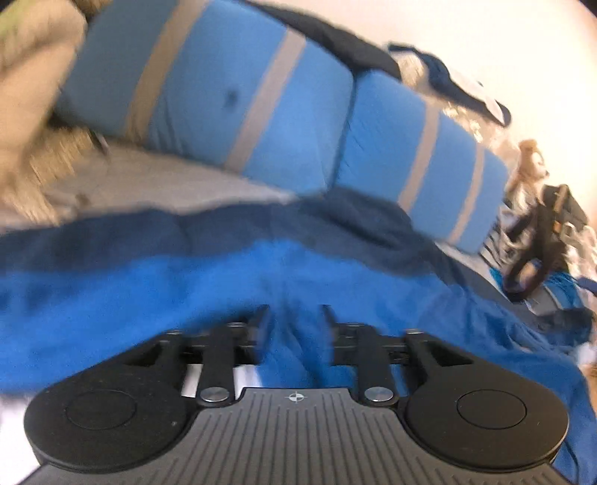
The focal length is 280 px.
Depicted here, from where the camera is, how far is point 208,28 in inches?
12.42

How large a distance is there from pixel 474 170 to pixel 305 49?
525 mm

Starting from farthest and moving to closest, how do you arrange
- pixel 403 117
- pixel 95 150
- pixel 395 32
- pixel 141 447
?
pixel 395 32
pixel 403 117
pixel 95 150
pixel 141 447

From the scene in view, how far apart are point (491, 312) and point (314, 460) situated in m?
0.564

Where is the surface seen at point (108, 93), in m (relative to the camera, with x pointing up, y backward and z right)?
(0.236, -0.290, -0.284)

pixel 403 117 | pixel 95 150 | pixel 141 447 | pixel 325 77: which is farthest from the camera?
pixel 403 117

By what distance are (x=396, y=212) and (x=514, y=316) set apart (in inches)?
15.25

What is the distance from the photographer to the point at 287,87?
406mm

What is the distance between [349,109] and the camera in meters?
0.494

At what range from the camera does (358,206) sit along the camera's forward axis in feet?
1.555

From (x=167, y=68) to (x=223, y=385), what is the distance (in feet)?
1.459

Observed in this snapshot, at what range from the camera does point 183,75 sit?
0.333 metres

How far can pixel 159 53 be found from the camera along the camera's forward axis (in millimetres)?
303

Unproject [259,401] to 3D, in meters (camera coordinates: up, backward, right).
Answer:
(-0.036, -0.058, -0.009)

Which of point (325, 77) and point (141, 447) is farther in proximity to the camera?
point (325, 77)

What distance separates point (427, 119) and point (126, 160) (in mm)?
613

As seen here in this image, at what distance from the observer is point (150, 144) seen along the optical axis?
386 millimetres

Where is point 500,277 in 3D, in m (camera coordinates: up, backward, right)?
(-0.083, -0.681, 0.626)

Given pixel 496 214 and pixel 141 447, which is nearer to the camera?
pixel 141 447

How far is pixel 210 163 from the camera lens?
43.0cm

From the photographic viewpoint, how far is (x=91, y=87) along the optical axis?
27.0cm

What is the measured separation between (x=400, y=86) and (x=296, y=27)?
259 mm
